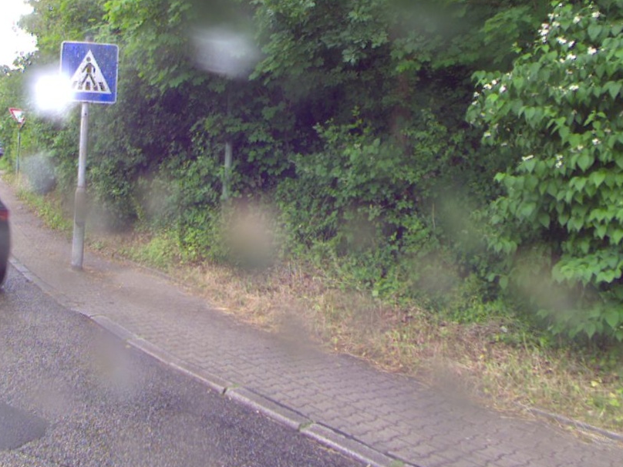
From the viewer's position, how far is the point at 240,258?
1045 centimetres

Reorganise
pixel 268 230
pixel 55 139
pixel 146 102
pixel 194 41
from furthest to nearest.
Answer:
1. pixel 55 139
2. pixel 146 102
3. pixel 268 230
4. pixel 194 41

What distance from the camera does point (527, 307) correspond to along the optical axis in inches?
306

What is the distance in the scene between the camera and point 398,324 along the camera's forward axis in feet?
26.8

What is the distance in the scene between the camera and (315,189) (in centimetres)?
1018

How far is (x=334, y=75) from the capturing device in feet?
38.1

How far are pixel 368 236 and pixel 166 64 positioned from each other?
3.89 m

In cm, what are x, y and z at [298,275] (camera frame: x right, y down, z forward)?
(-19, 50, 961)

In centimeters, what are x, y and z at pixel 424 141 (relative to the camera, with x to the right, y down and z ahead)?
(119, -98, 864)

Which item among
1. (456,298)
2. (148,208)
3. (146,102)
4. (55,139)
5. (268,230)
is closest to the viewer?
(456,298)

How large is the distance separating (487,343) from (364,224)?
2.35 m

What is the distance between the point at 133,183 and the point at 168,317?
5.80 metres

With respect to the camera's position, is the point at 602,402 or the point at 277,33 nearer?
the point at 602,402

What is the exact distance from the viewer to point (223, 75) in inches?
391

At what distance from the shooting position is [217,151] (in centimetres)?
1117

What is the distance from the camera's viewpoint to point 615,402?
6342 mm

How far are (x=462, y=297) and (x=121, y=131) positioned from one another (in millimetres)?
5554

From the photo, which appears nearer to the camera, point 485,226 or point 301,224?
point 485,226

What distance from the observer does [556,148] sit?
6881 mm

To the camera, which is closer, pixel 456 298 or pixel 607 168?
pixel 607 168

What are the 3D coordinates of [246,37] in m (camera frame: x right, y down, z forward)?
(-0.83, -2.38, 9.53)

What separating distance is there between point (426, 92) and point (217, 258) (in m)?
3.65

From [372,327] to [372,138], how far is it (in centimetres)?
281
